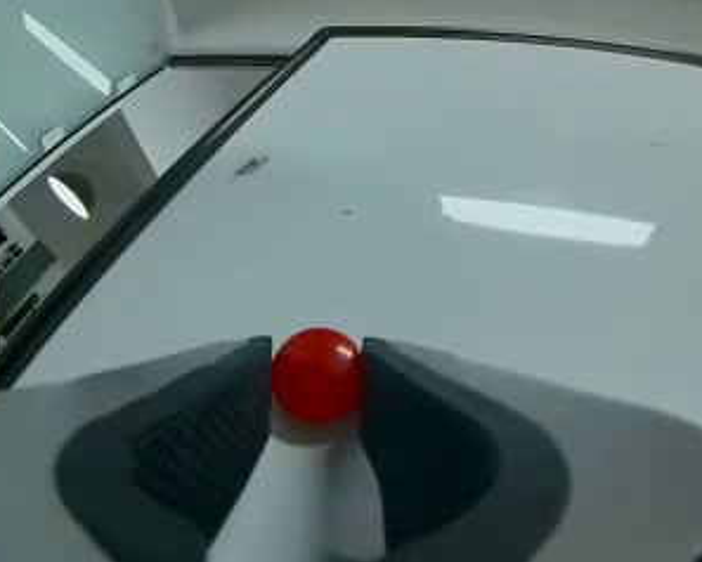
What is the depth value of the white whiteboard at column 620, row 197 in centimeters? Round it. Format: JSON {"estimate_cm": 15}
